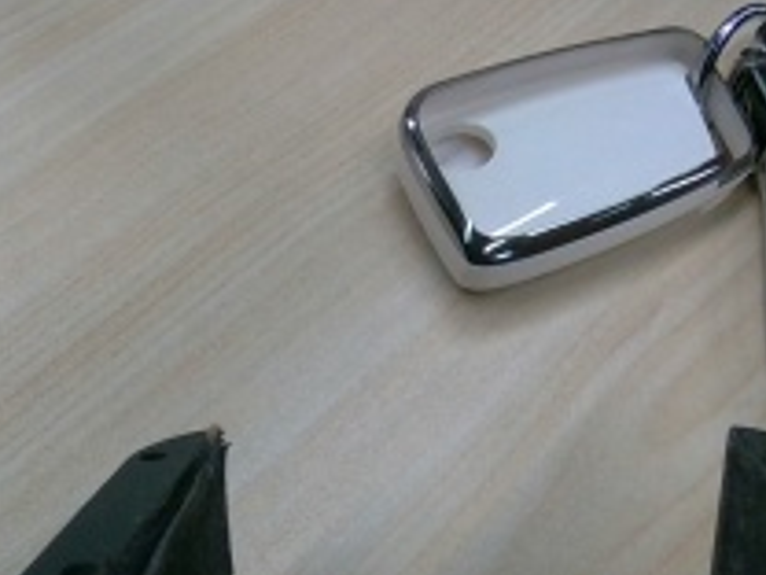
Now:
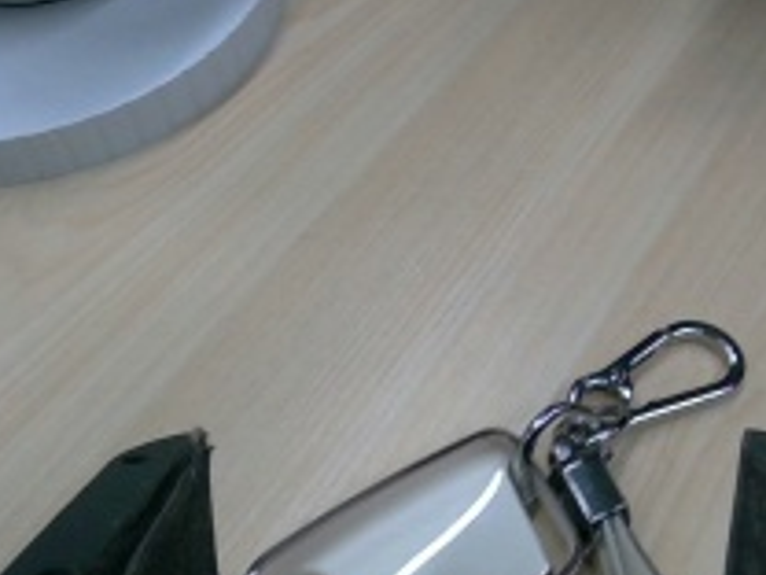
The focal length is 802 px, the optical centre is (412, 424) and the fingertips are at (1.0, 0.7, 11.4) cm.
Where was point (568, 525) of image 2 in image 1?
[745, 131]
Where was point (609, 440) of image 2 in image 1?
out of view
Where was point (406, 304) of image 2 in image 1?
out of view
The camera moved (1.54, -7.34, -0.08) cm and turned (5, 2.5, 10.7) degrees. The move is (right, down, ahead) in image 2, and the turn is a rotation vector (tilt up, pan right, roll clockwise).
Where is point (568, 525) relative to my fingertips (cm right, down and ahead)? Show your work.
Same point in image 1: (745, 131)
Lens distortion: small
Corrected for the turn = (745, 131) rotated by (-5, -2.5, -10.7) degrees = (645, 161)
Parallax in y = 161 - 525 = -364 px
Pixels from centre = 161 - 424 = -263 px
Depth = (focal length * move down - pixels from centre * move ahead) / parallax = (802 * (-7.34) - (-263) * (-0.08)) / (-364) = (-5886.68 - 21.04) / (-364) = -5907.72 / (-364) = 16.2 cm
Right of the camera = (x - centre x) * depth / focal length = (568 - 412) * 16.2 / 802 = 3.2 cm
Down from the camera = (y - centre y) * depth / focal length = (525 - 424) * 16.2 / 802 = 2.0 cm
Offset = (right, down, depth) - fingertips = (3.2, 2.0, 16.2) - (1.0, 0.7, 11.4) = (2.2, 1.3, 4.8) cm
Between the fingers? no
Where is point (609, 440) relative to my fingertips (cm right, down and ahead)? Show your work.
Same point in image 1: out of view, so can't triangulate
Depth by eye: about 17.5 cm
Right of the camera = (x - centre x) * depth / focal length = (609 - 412) * 17.5 / 802 = 4.3 cm
Down from the camera = (y - centre y) * depth / focal length = (440 - 424) * 17.5 / 802 = 0.3 cm
Offset = (right, down, depth) - fingertips = (4.3, 0.3, 17.5) - (1.0, 0.7, 11.4) = (3.3, -0.4, 6.1) cm
Between the fingers? no
